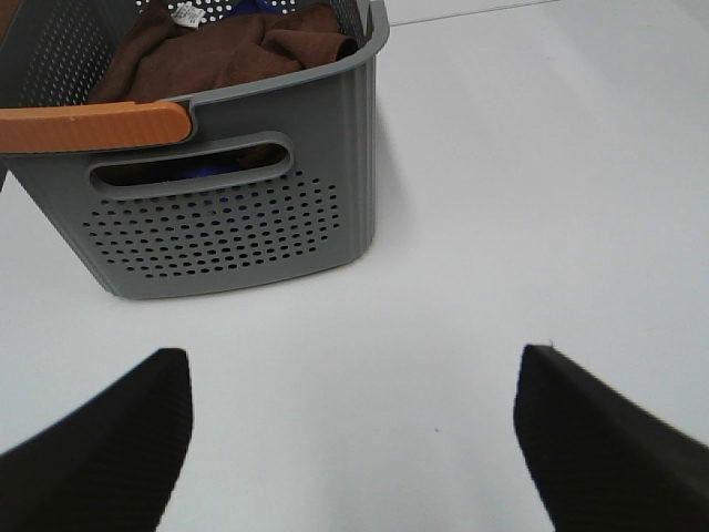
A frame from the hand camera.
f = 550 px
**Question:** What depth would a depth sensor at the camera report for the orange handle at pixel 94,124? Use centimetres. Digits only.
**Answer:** 29

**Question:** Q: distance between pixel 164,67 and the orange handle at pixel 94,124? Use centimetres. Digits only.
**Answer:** 19

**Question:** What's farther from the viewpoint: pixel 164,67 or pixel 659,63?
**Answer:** pixel 659,63

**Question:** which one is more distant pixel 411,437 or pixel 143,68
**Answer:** pixel 143,68

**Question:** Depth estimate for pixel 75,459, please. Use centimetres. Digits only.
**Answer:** 8

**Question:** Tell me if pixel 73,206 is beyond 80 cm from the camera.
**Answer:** nope

